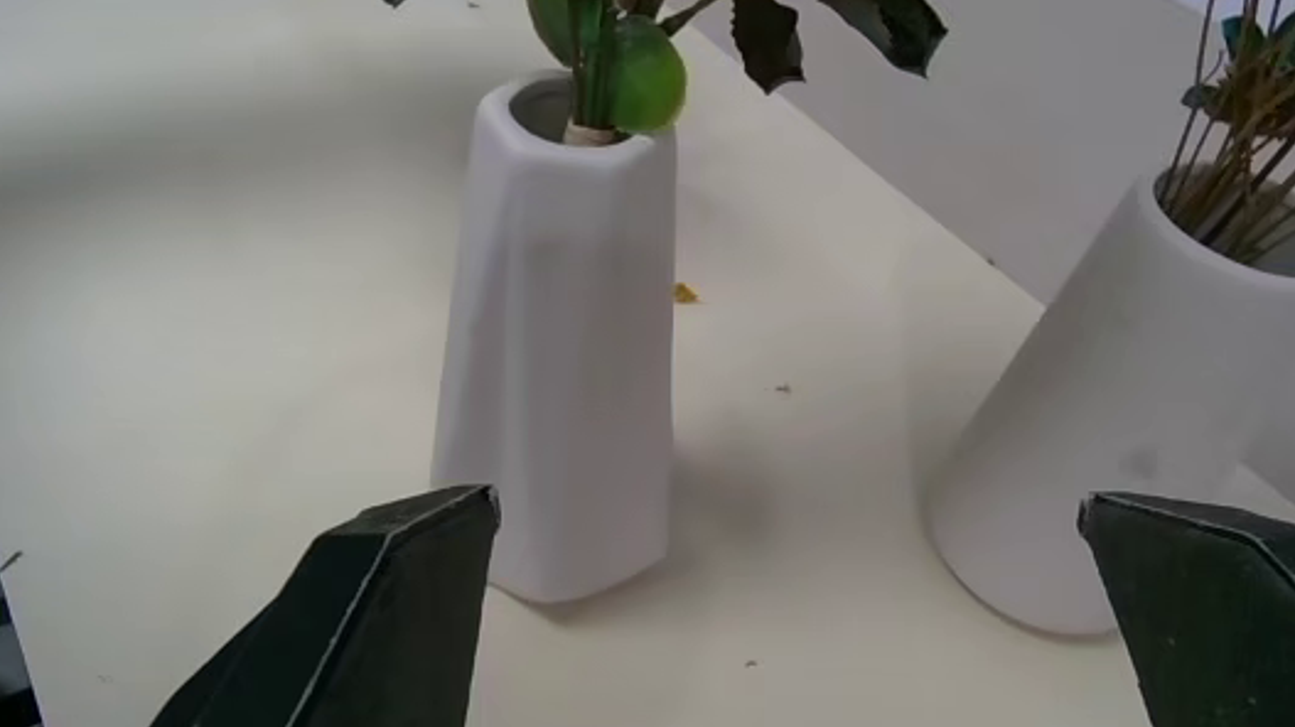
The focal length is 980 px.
Question: longest dimension the tall vase at (x=559, y=335)
No need to be exact. Answer in a sentence.
Answer: It measures roughly 0.15 metres.

Question: need width of the tall vase at (x=559, y=335)
No need to be exact. Tell me briefly.
Answer: Roughly 0.06 metres.

Question: What's the range from the camera to the tall vase at (x=559, y=335)? No need to be exact. Answer in a sentence.
Answer: I'd estimate 0.23 metres.

